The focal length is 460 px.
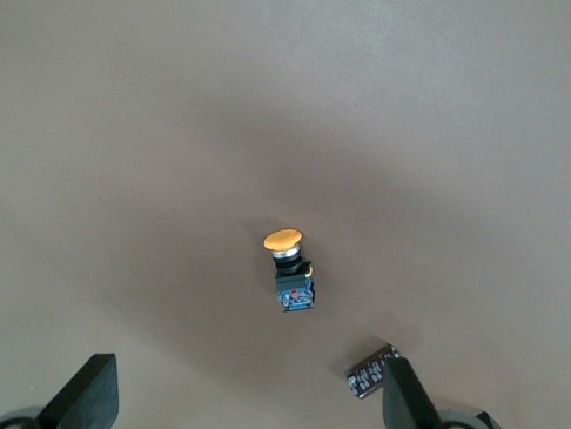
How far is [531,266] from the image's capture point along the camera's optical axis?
45.6 centimetres

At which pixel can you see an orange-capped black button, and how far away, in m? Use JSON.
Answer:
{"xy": [289, 266], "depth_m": 0.461}

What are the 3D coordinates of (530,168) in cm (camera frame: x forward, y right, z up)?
(42.9, 23.3, 4.4)

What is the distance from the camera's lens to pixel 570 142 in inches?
16.45

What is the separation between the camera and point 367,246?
1.548ft

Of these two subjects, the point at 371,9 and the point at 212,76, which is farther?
the point at 212,76

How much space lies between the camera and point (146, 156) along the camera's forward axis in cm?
47.5

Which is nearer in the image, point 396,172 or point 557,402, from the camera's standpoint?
point 396,172

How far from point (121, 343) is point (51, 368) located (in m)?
0.108

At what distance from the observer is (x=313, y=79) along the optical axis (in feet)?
1.415

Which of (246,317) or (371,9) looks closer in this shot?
(371,9)

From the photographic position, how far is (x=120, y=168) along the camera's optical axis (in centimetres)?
48.2

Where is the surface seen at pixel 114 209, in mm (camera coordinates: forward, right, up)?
(497, -187, 5)

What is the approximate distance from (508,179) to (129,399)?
0.503m

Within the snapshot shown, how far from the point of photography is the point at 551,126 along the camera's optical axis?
416 mm

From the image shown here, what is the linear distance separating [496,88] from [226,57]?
0.255 m

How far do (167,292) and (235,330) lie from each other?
0.089m

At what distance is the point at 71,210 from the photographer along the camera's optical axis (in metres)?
0.504
